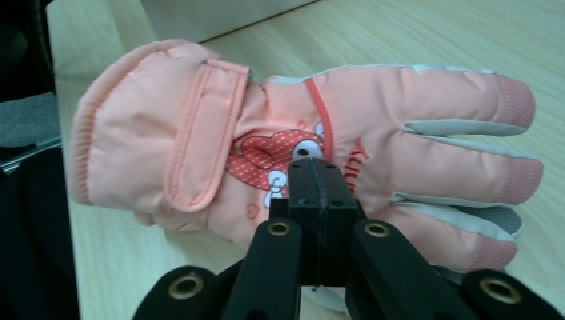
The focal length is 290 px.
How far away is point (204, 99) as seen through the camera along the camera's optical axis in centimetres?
13.4

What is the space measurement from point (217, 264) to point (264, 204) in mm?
76

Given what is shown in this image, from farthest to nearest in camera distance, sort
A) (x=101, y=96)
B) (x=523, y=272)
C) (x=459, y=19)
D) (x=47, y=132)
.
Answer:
1. (x=47, y=132)
2. (x=459, y=19)
3. (x=523, y=272)
4. (x=101, y=96)

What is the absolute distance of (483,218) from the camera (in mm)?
138

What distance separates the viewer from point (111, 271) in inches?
7.19

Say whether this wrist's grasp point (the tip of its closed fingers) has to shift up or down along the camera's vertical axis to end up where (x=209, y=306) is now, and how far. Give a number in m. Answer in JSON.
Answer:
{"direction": "down", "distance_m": 0.019}

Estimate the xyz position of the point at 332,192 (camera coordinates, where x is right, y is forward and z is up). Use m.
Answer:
(0.014, 0.081, -0.009)

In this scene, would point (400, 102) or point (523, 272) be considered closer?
point (400, 102)

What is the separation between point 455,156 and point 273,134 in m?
0.080

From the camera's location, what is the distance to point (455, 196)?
0.420 ft

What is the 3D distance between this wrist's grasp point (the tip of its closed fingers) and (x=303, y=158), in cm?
1.3

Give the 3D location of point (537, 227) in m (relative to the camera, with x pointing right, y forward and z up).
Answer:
(0.157, 0.177, -0.042)

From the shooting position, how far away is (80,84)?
0.987 feet

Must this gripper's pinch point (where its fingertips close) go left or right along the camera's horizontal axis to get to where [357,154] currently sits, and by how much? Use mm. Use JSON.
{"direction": "right", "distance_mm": 24}

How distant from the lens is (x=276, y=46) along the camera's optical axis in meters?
0.306

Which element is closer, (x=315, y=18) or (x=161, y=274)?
(x=161, y=274)

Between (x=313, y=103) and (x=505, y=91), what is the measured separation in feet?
0.271

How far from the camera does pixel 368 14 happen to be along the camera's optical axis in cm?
32.7

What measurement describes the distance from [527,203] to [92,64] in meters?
0.416

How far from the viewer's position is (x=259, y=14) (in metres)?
0.331

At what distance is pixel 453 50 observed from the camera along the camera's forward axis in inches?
10.99

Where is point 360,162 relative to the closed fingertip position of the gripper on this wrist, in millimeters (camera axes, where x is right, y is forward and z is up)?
(25, 14, 6)

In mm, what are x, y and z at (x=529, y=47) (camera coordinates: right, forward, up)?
(234, 272, 106)

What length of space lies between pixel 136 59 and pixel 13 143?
1.576 metres

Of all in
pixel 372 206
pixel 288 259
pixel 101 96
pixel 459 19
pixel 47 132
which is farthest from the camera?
pixel 47 132

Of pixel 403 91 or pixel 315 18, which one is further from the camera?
pixel 315 18

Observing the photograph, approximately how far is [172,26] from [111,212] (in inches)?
7.78
